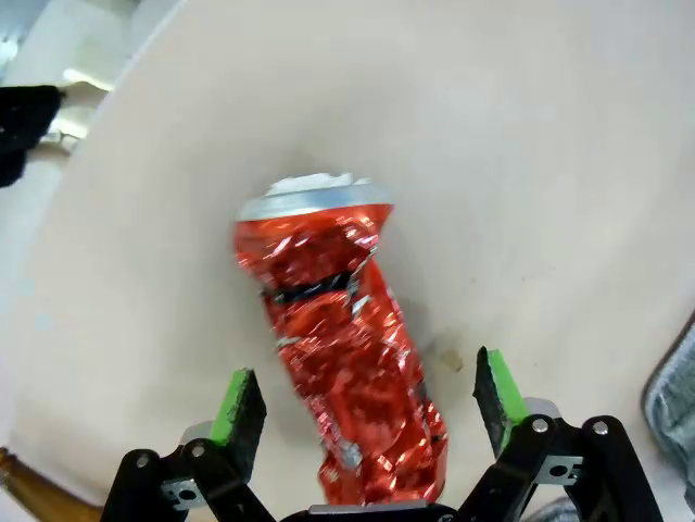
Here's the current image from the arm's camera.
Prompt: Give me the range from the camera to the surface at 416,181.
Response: It's about 0.149 m away.

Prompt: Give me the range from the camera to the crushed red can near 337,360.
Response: It's about 0.120 m away.

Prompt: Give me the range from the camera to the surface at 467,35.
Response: It's about 0.136 m away.

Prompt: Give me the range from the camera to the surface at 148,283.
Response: It's about 0.154 m away.

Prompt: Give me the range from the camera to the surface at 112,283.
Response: It's about 0.154 m away.

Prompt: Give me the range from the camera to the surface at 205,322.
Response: It's about 0.159 m away.

